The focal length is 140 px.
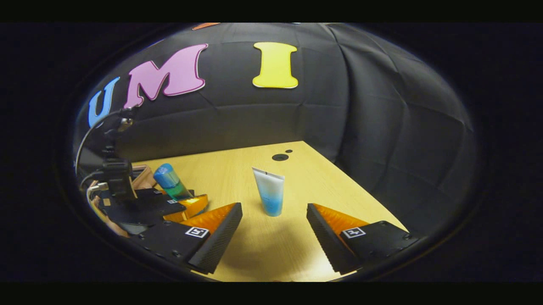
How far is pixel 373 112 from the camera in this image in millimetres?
478

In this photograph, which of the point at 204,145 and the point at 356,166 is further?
the point at 356,166

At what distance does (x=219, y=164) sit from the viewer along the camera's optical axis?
0.424 meters

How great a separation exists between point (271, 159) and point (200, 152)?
0.956 feet

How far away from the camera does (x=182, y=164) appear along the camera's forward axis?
425mm

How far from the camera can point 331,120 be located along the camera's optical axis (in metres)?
0.581

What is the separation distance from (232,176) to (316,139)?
440 mm

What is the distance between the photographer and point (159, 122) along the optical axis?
357 mm

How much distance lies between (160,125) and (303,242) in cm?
58.3

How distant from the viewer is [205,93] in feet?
1.210

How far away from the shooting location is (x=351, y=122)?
58.8 centimetres

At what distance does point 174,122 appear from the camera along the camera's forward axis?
1.250ft

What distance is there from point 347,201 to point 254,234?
0.672 ft

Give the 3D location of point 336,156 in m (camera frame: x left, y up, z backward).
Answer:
(-0.372, -0.007, -0.726)

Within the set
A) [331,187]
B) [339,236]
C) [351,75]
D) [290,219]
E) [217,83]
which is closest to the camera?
[339,236]

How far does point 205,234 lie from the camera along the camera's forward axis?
70mm

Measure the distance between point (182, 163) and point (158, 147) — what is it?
0.145 metres

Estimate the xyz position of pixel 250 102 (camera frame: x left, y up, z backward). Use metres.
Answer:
(0.076, 0.213, -0.436)

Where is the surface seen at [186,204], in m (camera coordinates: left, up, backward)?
(0.131, -0.084, -0.164)

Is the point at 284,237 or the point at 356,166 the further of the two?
the point at 356,166

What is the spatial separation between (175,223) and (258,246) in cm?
15.2

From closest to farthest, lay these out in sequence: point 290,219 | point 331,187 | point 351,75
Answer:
point 290,219 → point 331,187 → point 351,75

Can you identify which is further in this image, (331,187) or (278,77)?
(278,77)
